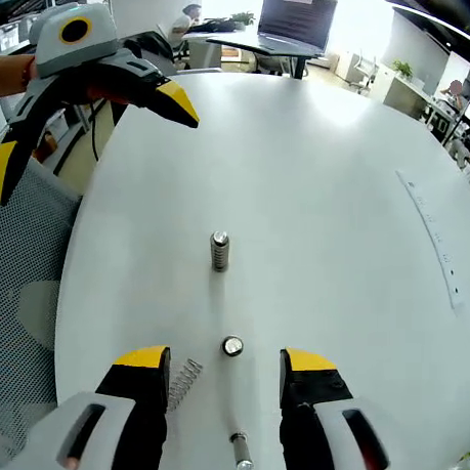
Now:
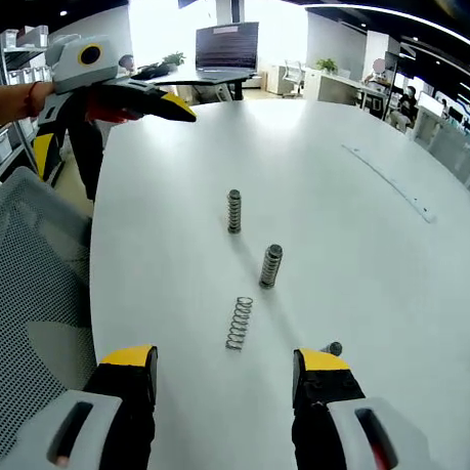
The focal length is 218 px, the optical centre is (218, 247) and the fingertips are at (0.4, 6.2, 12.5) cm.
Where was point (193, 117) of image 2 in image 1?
[194, 120]
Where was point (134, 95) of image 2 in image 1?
[130, 80]
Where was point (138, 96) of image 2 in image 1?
[134, 82]
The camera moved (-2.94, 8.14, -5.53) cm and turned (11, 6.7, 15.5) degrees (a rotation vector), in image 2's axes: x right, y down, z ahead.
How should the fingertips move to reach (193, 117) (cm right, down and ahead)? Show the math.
Same point in image 1: (194, 120)
Lens distortion: too large to triangulate
Estimated depth ≈ 19.8 cm
Right of the camera ≈ -2.7 cm
Down from the camera ≈ -13.8 cm
From the fingertips = (right, down, depth) - fingertips = (-2.7, -13.8, 19.8) - (0.4, 6.2, 12.5) = (-3.1, -20.0, 7.3) cm
Is that point where the fingertips would close? no
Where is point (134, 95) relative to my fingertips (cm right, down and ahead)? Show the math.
Same point in image 1: (130, 80)
Lens distortion: too large to triangulate
Estimated depth ≈ 18.2 cm
Right of the camera ≈ -9.2 cm
Down from the camera ≈ -16.7 cm
From the fingertips = (right, down, depth) - fingertips = (-9.2, -16.7, 18.2) - (0.4, 6.2, 12.5) = (-9.6, -22.9, 5.7) cm
Is that point where the fingertips would close? no
